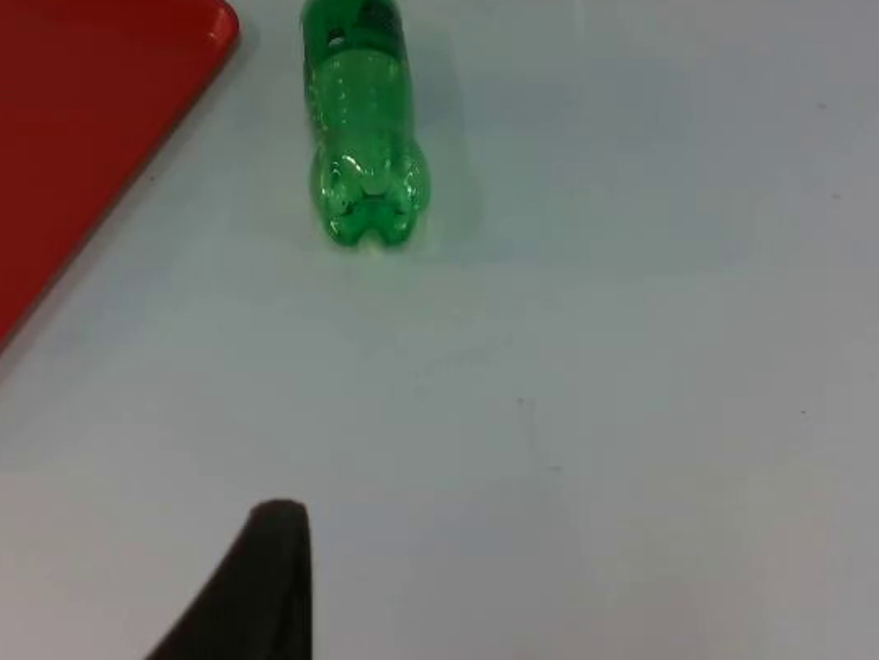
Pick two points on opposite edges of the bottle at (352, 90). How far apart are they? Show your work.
True size ≈ 5.6 cm
Edges: (307, 93), (409, 87)
Apparent size = √((409 − 307)² + (93 − 87)²) = 102 px
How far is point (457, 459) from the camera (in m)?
0.430
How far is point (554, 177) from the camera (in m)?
0.541
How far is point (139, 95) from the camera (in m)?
0.599
